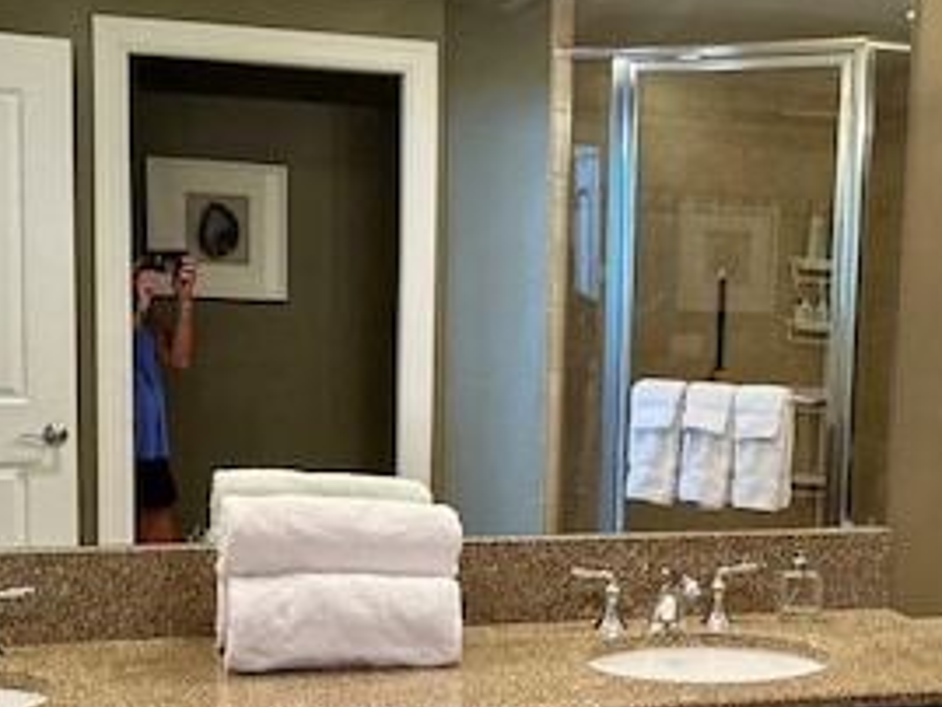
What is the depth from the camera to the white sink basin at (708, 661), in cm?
256.6
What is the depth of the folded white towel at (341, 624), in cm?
224.6
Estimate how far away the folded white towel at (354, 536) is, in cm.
226.8
